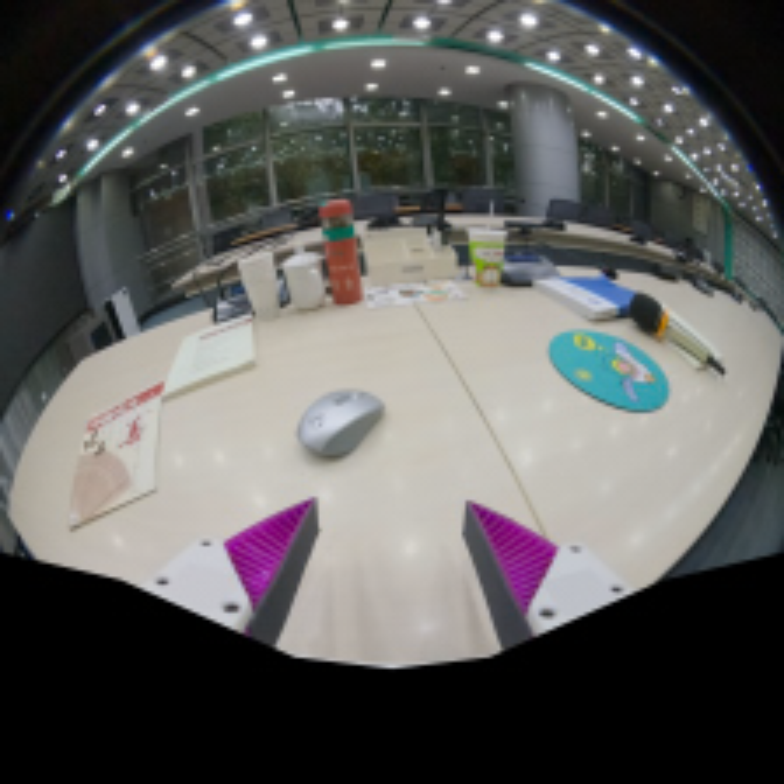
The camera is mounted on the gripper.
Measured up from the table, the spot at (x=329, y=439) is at 2.5 centimetres.
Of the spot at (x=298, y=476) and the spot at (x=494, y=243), the spot at (x=494, y=243) is higher.
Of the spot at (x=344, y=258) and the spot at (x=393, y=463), the spot at (x=393, y=463) is lower.
